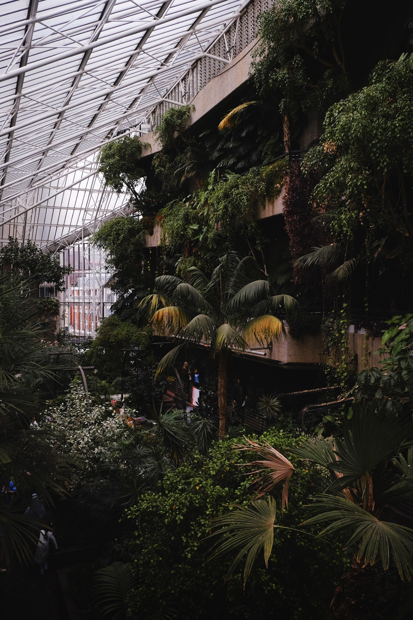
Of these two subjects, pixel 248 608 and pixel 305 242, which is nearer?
pixel 248 608

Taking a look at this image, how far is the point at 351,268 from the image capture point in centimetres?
873

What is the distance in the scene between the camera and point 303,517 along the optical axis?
4.28m

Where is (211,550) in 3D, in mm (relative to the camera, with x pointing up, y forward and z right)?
(-2227, 4461, 42)

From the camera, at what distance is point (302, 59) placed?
9.84 m

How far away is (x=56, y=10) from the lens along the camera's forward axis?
10.1 m

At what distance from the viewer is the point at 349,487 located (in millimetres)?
3459

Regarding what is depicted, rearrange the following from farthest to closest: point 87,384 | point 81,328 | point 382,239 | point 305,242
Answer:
1. point 81,328
2. point 87,384
3. point 305,242
4. point 382,239

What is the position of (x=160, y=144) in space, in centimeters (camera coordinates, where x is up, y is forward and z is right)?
(618, 1800, -171)

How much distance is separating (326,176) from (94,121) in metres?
15.0

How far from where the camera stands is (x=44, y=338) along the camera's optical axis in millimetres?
5750

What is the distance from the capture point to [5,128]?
15.0 meters

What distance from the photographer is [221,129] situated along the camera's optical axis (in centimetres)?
1305

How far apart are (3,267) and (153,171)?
481 inches

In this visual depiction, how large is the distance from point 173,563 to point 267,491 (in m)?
1.16

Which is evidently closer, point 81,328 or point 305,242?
point 305,242

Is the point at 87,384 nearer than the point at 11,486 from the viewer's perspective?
No

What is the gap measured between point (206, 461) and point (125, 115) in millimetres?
18117

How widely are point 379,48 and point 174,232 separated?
25.8 ft

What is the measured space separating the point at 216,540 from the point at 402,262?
17.6ft

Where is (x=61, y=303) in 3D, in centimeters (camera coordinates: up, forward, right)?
(50, 3569, -1073)

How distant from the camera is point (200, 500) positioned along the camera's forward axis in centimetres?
473

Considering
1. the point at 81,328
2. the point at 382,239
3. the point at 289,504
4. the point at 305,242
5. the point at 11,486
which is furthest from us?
the point at 81,328
